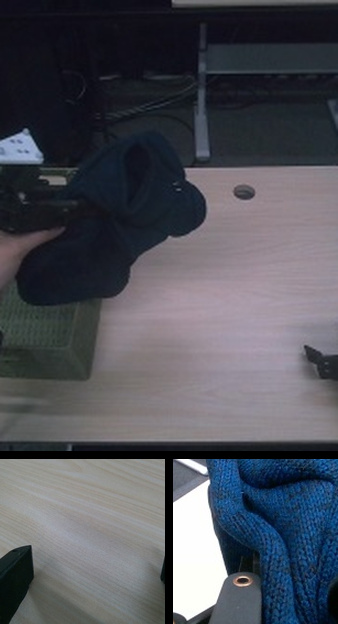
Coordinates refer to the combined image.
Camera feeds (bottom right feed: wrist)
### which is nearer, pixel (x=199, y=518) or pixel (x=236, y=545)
Pixel (x=236, y=545).

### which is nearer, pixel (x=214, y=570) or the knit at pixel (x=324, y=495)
The knit at pixel (x=324, y=495).

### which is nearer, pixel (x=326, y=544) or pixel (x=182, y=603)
Pixel (x=326, y=544).

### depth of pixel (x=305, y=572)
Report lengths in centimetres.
7.5 centimeters.

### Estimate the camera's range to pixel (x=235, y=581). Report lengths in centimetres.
7.6 centimeters.

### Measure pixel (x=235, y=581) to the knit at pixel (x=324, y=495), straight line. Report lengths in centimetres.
4.2 centimeters.

